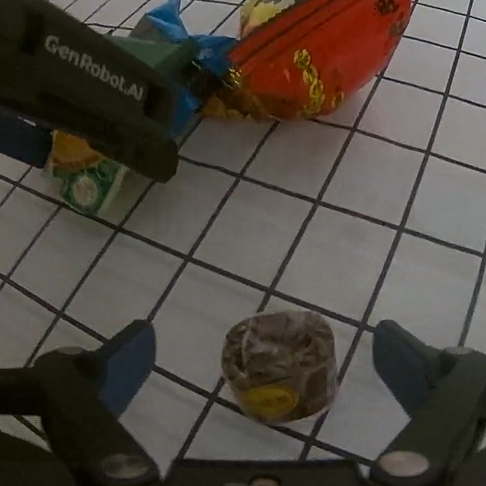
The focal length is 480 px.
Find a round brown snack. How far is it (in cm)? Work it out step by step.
Pixel: (278, 363)
Opposite edges: (222, 373), (336, 362)
Size in pixels = √((336 − 222)² + (373 − 362)²) = 115 px
Actual size ≈ 3.2 cm
Distance from the camera = focal length × actual size / size in pixels = 480 × 3.2 / 115 = 13.4 cm
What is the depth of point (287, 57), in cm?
17.7
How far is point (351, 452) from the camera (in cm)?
14.6
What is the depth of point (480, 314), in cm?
16.9
